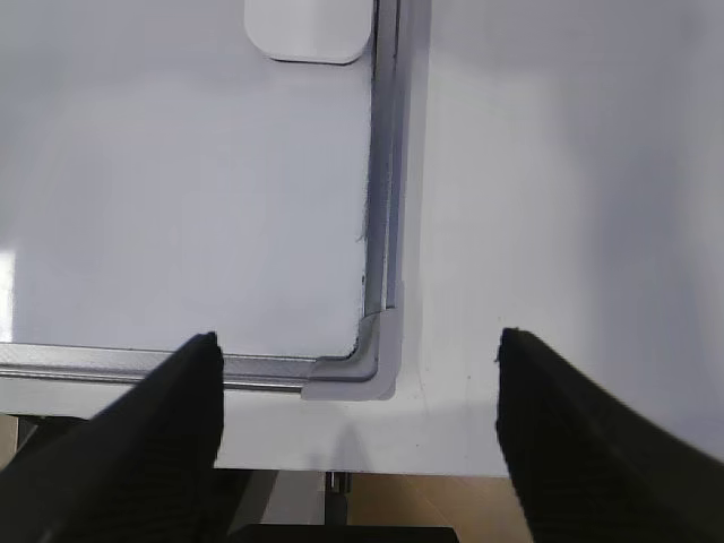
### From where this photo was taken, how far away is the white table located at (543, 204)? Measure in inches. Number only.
12.0

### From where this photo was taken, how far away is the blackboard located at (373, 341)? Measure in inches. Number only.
11.3

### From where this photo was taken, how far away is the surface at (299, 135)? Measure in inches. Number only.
11.7

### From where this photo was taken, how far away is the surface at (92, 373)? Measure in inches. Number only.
11.4

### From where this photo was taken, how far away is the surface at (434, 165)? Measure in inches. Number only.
12.0

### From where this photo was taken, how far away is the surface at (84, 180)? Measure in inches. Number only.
11.8

